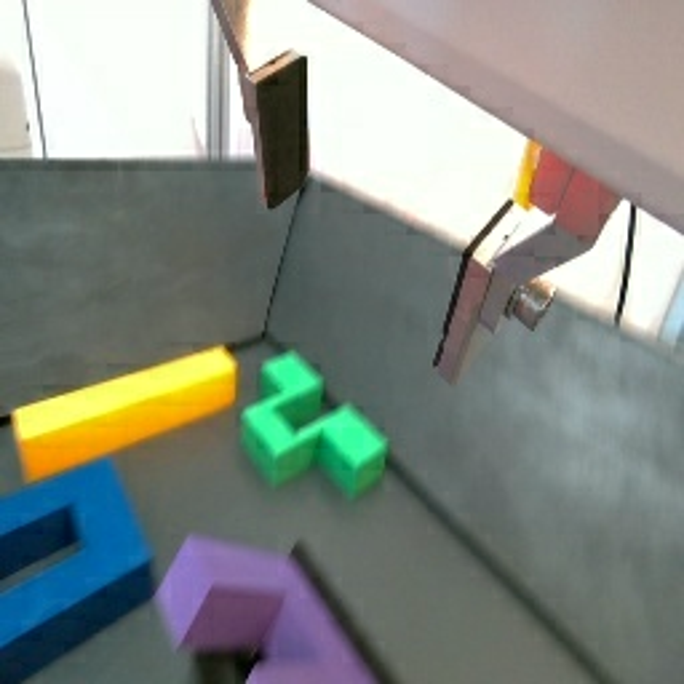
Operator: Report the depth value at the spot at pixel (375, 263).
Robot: 54.0 centimetres
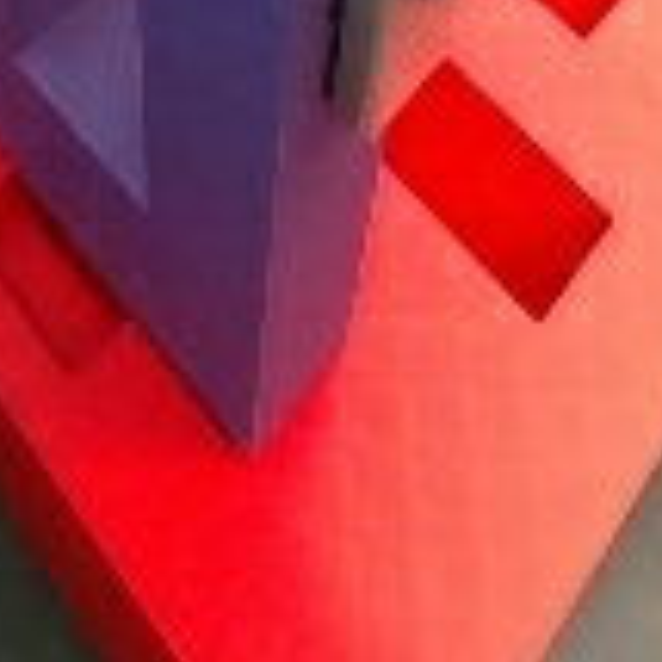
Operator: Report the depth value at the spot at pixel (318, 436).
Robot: 20.5 centimetres
